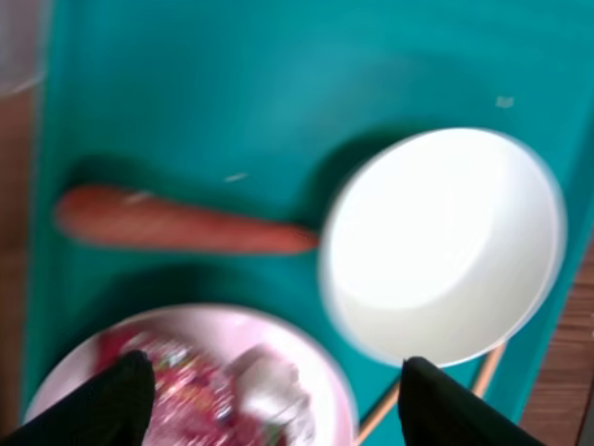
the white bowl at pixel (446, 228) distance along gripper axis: 0.14 metres.
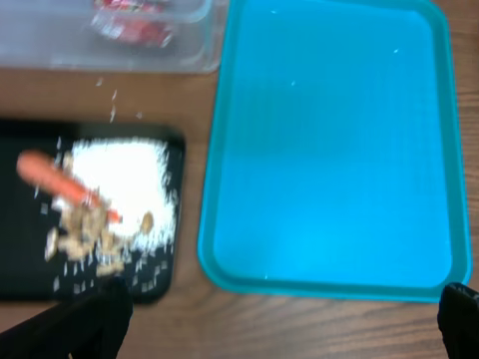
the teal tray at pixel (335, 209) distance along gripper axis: 0.25 metres.
